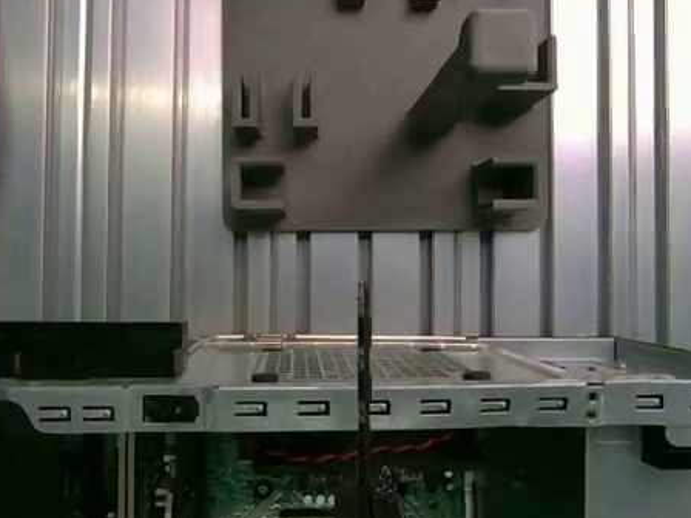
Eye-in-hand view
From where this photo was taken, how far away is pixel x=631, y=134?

40.8 cm

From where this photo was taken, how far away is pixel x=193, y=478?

33.1 cm

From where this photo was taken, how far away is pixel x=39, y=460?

31.2 cm

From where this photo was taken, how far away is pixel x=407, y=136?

39.2 cm

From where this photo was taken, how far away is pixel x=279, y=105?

38.5 cm

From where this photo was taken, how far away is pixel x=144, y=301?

37.8 cm

